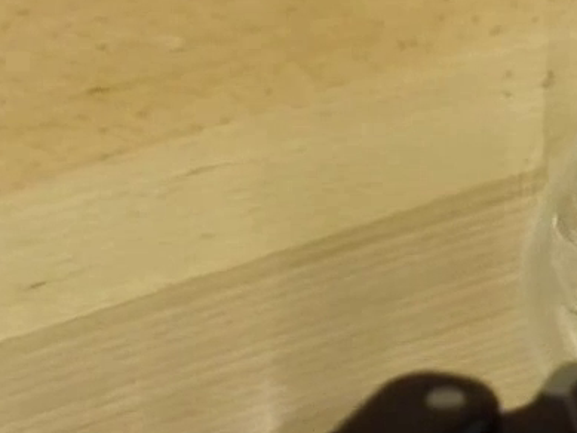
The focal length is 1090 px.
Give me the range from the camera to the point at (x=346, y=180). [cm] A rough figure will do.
35
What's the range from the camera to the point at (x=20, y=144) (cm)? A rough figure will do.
35
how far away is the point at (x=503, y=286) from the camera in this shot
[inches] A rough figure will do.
14
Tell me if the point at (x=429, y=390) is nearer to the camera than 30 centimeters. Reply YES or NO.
YES.
